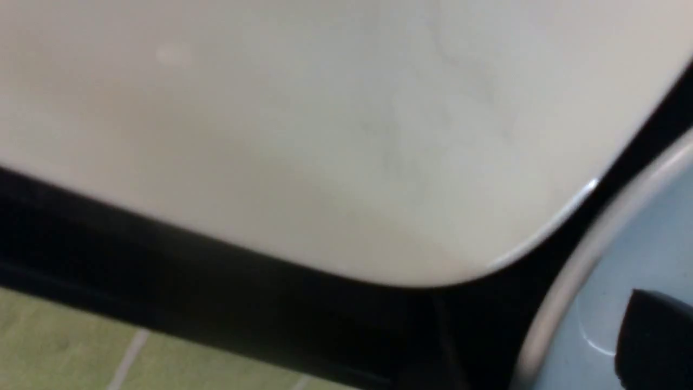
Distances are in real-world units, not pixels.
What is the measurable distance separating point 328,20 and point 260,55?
1.5 centimetres

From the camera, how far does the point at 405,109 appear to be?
4.03 inches

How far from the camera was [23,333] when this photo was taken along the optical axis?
128 mm

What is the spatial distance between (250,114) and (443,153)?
4.1 cm

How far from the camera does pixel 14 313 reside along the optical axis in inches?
4.87

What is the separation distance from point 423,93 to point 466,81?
0.01 meters

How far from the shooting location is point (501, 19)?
10.2 cm

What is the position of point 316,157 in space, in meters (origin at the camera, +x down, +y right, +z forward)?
(-0.010, -0.009, 0.105)

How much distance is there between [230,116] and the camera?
99mm

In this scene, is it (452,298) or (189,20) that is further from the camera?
(452,298)

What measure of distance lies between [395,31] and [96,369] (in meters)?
0.12

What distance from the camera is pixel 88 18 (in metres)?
0.09

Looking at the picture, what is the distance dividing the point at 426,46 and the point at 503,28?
16 millimetres

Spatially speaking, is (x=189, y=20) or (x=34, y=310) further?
(x=34, y=310)

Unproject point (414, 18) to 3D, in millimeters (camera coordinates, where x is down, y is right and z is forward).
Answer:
(-37, 12, 99)

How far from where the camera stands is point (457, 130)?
0.345 feet

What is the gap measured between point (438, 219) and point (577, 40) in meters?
0.05

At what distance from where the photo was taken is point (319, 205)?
0.11m

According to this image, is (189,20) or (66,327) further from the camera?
(66,327)

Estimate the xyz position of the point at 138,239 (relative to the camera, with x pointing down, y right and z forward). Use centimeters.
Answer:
(0.9, -5.4, 12.1)

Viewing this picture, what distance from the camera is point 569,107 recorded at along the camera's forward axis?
0.11m
